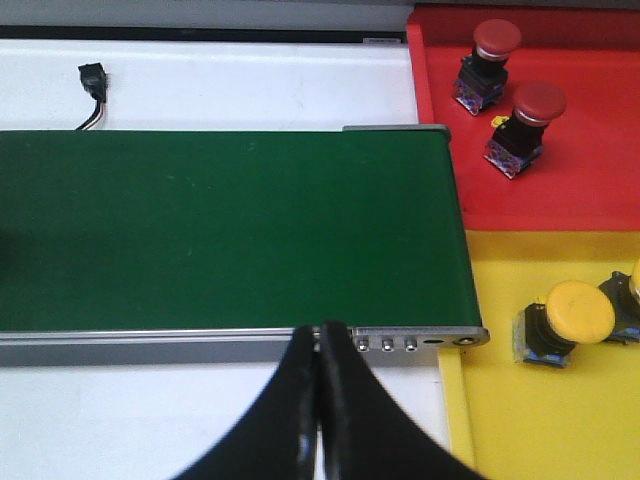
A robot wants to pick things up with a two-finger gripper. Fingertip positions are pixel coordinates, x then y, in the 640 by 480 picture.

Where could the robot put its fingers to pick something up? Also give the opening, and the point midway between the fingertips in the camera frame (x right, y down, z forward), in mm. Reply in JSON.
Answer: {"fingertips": [[454, 52], [521, 71]], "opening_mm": 58, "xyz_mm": [145, -142, 423]}

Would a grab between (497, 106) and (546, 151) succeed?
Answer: Yes

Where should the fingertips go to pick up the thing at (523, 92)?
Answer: [[487, 107], [564, 149]]

